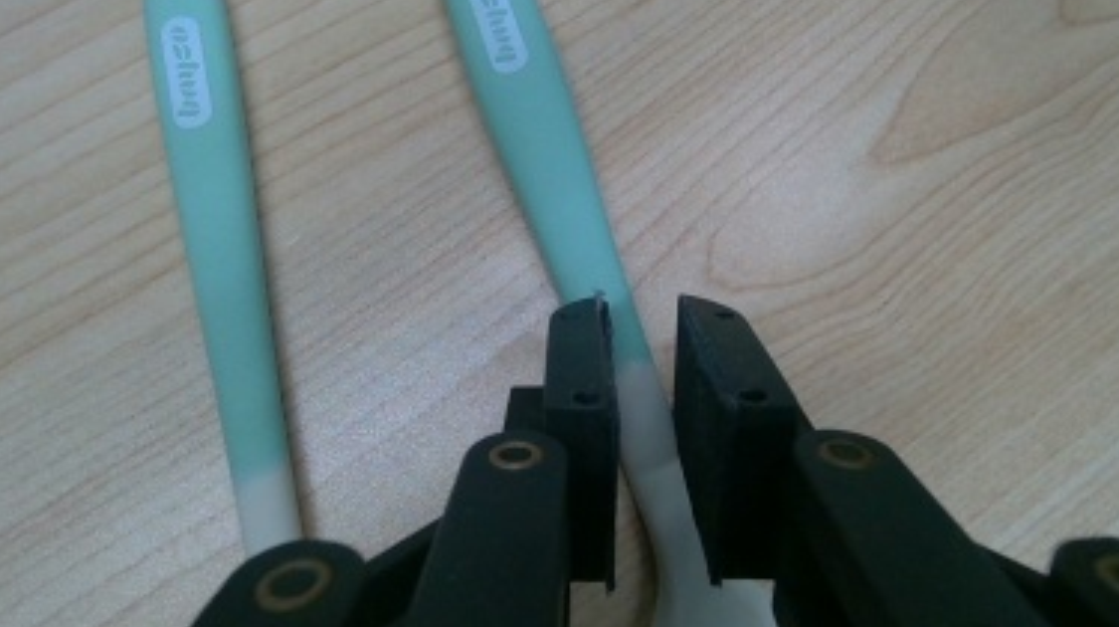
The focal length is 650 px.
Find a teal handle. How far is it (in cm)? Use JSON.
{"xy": [189, 25], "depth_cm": 12.2}
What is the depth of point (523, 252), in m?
0.120
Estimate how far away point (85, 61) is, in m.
0.127
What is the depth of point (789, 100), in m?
0.129
